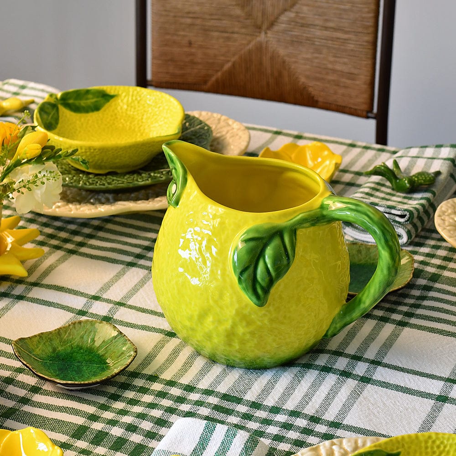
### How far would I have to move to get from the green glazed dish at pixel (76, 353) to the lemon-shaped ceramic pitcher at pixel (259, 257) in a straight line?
19.9 cm

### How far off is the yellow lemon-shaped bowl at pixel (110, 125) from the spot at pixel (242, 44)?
45.5 cm

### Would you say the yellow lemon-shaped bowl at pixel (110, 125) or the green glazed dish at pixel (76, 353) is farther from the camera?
the yellow lemon-shaped bowl

